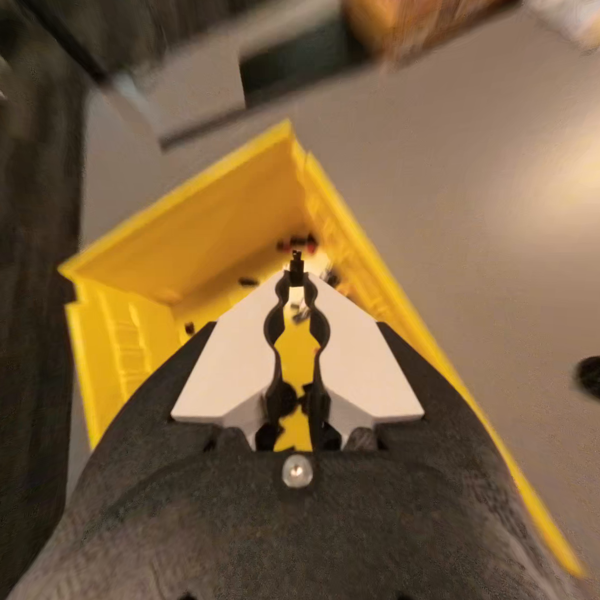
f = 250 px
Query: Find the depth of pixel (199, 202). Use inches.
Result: The depth is 7.9 in.
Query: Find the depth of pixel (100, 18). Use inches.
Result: The depth is 72.1 in.
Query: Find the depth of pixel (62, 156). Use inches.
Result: The depth is 61.8 in.
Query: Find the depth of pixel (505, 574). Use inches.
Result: The depth is 1.5 in.
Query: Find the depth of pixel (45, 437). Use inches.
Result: The depth is 42.8 in.
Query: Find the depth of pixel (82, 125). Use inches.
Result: The depth is 62.8 in.
